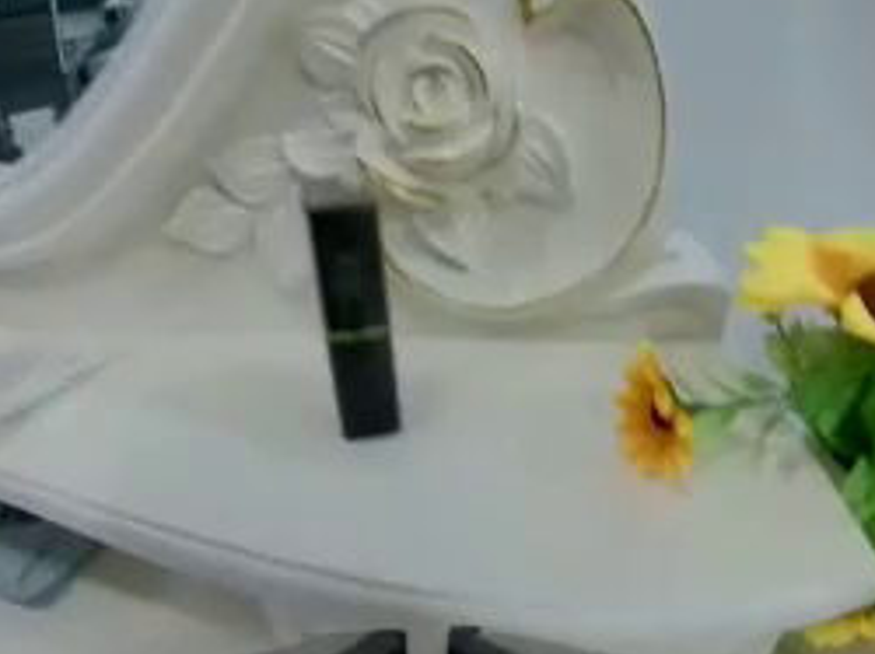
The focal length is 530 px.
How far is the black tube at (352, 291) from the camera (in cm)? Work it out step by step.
Real size ~ 7.6 cm
Opposite edges: (338, 188), (373, 437)
Apparent size = sqrt((373 - 338)**2 + (437 - 188)**2) = 251 px
Depth = focal length * real size / apparent size = 530 * 7.6 / 251 = 16.0 cm
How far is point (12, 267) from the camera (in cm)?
24.8
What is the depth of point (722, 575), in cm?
11.0
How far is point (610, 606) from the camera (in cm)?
10.7
